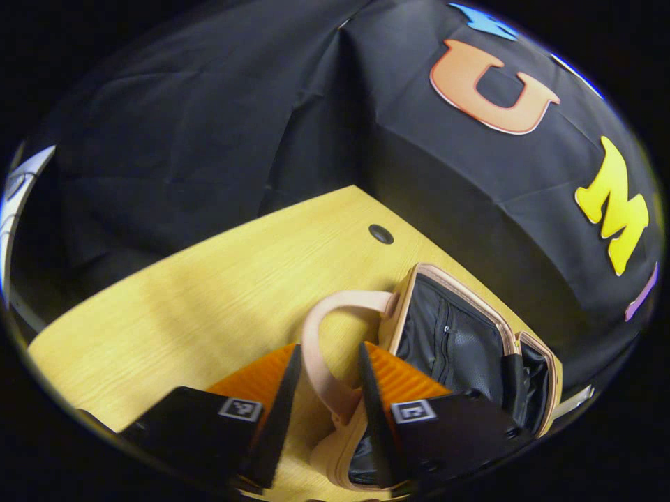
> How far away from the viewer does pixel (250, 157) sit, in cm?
44.9 centimetres
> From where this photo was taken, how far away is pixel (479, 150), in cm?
33.4 centimetres
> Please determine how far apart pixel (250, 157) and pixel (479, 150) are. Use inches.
19.8 inches
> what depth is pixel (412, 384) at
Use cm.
8.5 centimetres
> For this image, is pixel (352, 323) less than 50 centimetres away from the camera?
yes
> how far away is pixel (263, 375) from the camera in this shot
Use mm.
93 millimetres
